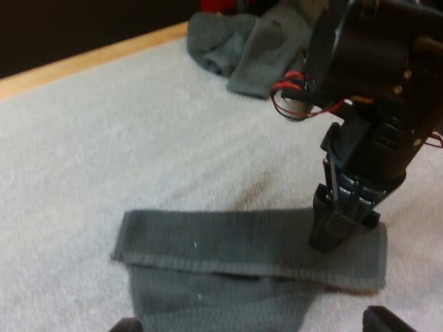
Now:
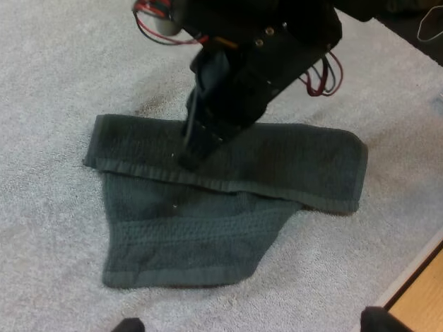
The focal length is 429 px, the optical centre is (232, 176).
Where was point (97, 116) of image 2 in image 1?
[125, 211]
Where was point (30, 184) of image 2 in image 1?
[62, 282]
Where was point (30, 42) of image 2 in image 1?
[63, 147]
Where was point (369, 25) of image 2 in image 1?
hidden
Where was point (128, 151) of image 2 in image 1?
[154, 243]
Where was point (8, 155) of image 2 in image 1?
[42, 255]
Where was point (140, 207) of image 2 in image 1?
[166, 299]
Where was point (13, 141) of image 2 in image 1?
[47, 241]
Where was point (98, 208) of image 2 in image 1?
[126, 302]
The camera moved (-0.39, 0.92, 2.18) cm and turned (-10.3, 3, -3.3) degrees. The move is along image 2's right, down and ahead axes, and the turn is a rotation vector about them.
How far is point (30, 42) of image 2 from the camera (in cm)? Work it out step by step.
In image 1: (63, 147)
Lens distortion: small
Without the rotation = (63, 147) rotated by (10.3, -3, 3.3) degrees = (35, 55)
Disparity in y = 55 − 42 = 13 px
Pixels from centre = 55 − 176 = -121 px
Depth = (focal length × move down − pixels from centre × move ahead) ÷ disparity = (429 × 0.92 − (-121) × 2.18) ÷ 13 = (394.68 − (-263.78)) ÷ 13 = 658.46 ÷ 13 = 50.7 cm
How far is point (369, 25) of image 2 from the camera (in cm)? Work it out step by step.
In image 1: hidden, so can't triangulate
Depth ≈ 66.2 cm
